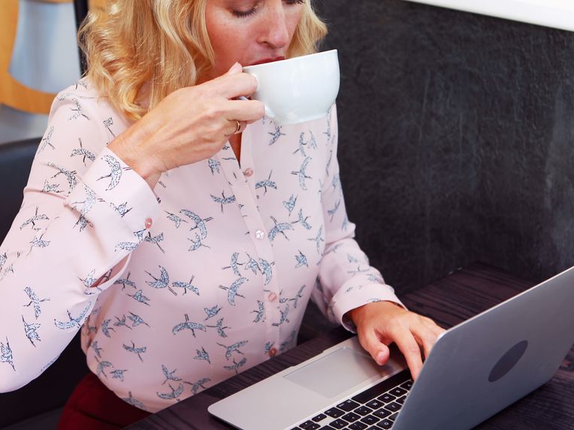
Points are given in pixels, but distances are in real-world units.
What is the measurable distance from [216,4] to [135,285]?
364mm

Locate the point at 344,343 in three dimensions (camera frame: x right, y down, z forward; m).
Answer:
(0.07, 0.16, 1.02)

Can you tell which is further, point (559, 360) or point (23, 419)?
point (23, 419)

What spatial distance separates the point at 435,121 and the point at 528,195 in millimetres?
213

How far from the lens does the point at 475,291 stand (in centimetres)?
118

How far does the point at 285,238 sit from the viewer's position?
44.3 inches

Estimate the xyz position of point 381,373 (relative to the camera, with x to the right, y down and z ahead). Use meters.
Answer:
(0.11, 0.18, 0.95)

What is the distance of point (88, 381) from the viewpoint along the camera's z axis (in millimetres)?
1154

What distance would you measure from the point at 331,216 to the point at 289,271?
0.16m

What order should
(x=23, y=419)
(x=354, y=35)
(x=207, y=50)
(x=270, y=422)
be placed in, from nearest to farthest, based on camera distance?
(x=270, y=422)
(x=207, y=50)
(x=23, y=419)
(x=354, y=35)

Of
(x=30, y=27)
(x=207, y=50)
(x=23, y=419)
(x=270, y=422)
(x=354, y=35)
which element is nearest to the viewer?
(x=270, y=422)

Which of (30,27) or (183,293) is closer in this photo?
(183,293)

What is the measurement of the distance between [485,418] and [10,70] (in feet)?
5.18

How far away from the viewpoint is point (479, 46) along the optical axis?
4.30 ft

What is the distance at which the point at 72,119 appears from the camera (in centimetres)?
99

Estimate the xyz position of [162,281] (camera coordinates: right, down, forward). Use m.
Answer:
(-0.16, 0.08, 1.03)

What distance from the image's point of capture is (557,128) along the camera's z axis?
124 cm

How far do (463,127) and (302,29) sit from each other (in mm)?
356

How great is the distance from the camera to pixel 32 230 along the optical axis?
0.89 metres

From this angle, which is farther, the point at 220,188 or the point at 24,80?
the point at 24,80

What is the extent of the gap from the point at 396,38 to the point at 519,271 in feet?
1.49

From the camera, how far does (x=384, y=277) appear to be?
1.61 m

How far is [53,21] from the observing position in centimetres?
207
